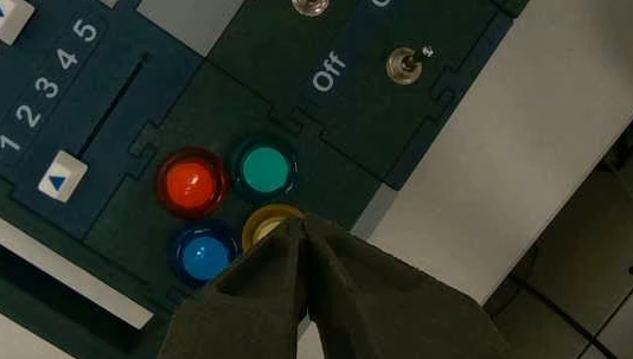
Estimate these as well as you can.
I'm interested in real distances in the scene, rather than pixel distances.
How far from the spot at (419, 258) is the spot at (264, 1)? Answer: Around 19.4cm.
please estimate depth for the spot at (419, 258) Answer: Approximately 33.9cm.
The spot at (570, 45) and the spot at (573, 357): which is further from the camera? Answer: The spot at (573, 357) lies farther out.
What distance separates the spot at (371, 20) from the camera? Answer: Somewhere near 23.3cm.
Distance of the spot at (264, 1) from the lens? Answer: Close to 22.4cm.
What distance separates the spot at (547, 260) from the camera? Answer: Its depth is about 50.5cm.
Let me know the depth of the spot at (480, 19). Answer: Estimated at 24.2cm.
